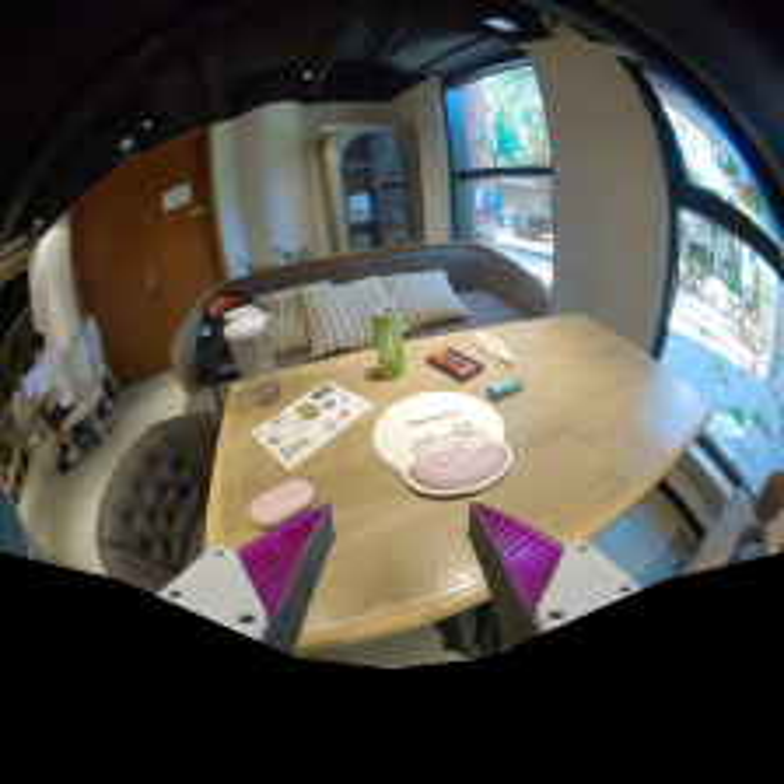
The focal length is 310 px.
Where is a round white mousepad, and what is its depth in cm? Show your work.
Pixel: (439, 442)
Edge pixels: (376, 444), (502, 444)
Apparent size = 502 - 376 = 126 px
Physical size ~ 21.1 cm
Depth = focal length * physical size / apparent size = 310 * 21.1 / 126 = 51.9 cm
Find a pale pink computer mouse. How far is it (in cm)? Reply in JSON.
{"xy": [274, 509], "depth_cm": 39.4}
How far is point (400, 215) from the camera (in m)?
2.719
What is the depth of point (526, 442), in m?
0.481
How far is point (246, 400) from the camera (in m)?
0.667
